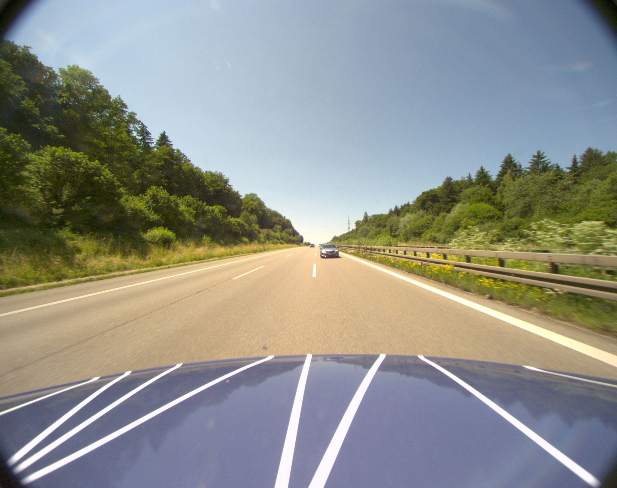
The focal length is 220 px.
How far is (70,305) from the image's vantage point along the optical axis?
661 centimetres

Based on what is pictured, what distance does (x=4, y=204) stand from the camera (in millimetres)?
13238

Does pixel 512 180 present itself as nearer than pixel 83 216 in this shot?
No

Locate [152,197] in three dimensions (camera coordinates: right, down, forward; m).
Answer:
(-18.88, -5.81, 26.05)

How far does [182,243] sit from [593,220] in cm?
4726

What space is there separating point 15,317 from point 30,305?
172cm

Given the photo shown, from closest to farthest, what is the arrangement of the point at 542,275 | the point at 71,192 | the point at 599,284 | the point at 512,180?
1. the point at 599,284
2. the point at 542,275
3. the point at 71,192
4. the point at 512,180

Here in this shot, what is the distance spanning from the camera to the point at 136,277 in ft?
41.4

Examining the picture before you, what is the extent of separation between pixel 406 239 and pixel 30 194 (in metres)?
83.0

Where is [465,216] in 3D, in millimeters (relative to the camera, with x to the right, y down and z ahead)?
(36358, -7036, 50569)

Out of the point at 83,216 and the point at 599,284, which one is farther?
the point at 83,216

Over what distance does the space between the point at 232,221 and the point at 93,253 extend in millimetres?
35295

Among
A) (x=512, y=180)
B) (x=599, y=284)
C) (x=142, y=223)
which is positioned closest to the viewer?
(x=599, y=284)

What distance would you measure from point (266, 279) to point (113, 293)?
5.74 meters

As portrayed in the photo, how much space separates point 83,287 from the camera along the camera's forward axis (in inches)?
382

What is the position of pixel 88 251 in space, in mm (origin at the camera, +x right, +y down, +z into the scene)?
(-15169, 343, 14849)

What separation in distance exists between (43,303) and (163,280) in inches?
167

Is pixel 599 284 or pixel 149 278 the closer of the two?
pixel 599 284

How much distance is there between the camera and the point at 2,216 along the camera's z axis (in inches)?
520

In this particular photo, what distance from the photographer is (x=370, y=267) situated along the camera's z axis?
13.6 meters

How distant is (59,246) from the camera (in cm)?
1377

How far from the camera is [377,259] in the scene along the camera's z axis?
15828 millimetres

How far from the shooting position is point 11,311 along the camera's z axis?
20.4 feet
